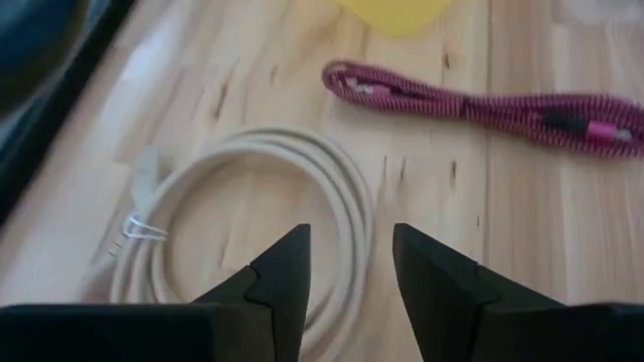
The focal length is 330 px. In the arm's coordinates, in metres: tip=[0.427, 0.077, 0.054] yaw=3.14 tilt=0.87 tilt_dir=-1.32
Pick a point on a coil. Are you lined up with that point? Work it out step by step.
Coil: at (346, 196)
Going straight down, the gripper lands at: (382, 279)
Error right in the picture ≈ -0.015 m
Error up in the picture ≈ 0.046 m
Picture right, in the arm's axes = (cos(yaw), sin(yaw)) = (cos(3.14), sin(3.14)) = (-1.000, 0.002)
Picture up, in the arm's axes = (-sin(yaw), cos(yaw)) = (-0.002, -1.000)
Move = error right × picture right + error up × picture up = -0.015 × (-1.000, 0.002) + 0.046 × (-0.002, -1.000) = (0.015, -0.046) m
Goal = tip + move = (0.427, 0.077) + (0.015, -0.046) = (0.442, 0.031) m
Distance to move = √(0.015² + (-0.046)²) = 0.048 m
Lined up (within 0.02 m)? 0.048 ≥ 0.02, so no
